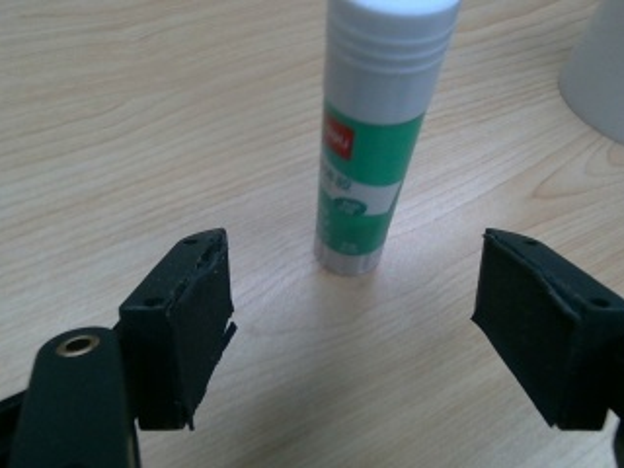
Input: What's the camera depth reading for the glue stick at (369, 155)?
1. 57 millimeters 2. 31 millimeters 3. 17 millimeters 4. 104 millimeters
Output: 4.
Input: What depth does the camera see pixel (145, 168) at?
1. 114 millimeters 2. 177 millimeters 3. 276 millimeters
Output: 2.
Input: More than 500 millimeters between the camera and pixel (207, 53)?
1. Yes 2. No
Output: 2.
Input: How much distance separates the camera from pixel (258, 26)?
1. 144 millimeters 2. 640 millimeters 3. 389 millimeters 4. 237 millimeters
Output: 4.
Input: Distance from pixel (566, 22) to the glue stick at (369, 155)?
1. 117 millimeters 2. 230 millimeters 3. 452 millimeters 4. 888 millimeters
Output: 2.
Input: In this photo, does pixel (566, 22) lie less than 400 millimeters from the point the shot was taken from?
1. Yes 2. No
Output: 1.
